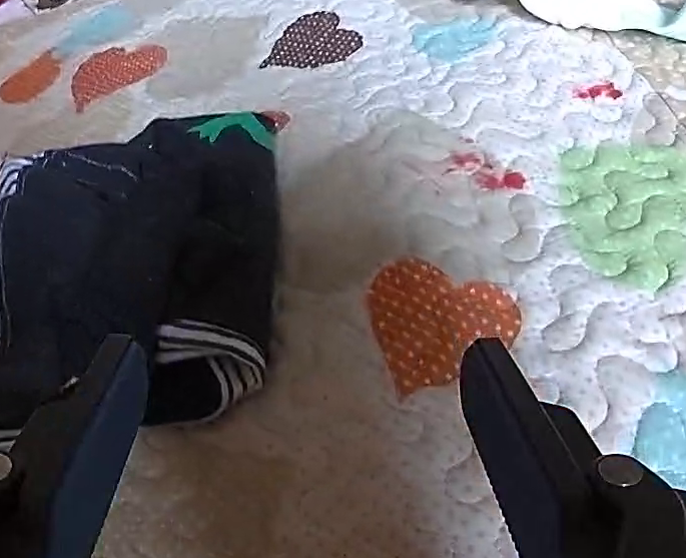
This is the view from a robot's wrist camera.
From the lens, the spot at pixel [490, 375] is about 10 cm away.
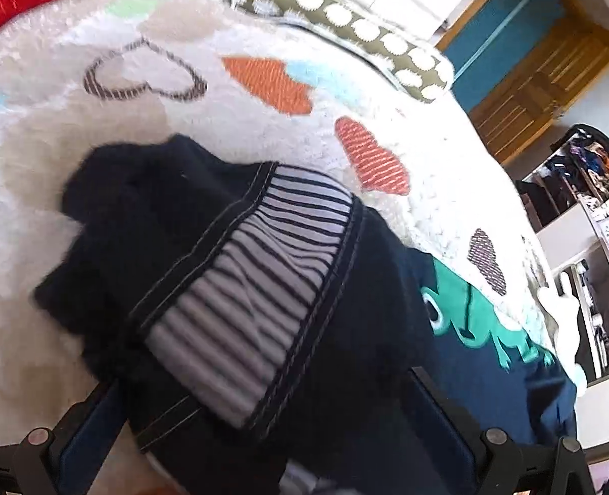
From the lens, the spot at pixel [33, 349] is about 8 cm away.
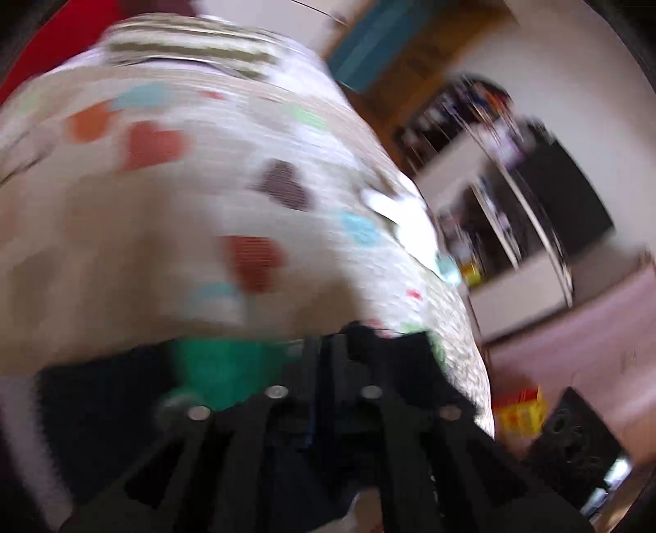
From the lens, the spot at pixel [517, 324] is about 107 cm away.
